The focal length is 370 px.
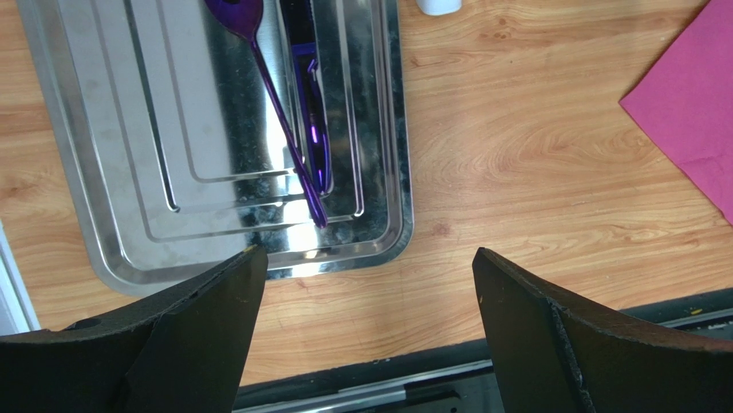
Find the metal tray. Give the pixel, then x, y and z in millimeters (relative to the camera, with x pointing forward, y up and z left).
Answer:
(103, 129), at (279, 61, 204)

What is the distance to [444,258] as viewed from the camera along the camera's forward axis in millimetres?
337

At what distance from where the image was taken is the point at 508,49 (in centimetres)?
30.4

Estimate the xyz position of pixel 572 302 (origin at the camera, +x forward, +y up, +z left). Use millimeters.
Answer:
(92, -23, -50)

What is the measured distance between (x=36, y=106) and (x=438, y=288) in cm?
35.1

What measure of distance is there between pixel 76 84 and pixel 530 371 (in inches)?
13.37

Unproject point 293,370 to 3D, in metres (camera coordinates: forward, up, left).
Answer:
(0.343, -0.148, 0.072)

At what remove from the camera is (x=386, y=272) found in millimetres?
333

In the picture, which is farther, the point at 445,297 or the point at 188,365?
the point at 445,297

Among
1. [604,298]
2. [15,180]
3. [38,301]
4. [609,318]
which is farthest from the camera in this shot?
[604,298]

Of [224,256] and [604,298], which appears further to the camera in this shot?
[604,298]

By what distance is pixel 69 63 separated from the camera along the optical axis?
26.7cm

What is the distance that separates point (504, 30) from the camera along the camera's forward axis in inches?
11.82

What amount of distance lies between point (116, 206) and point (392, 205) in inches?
8.69

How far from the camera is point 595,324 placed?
0.076 metres

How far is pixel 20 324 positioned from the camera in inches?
11.97

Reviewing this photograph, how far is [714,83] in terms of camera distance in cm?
33.0

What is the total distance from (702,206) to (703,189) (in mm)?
18
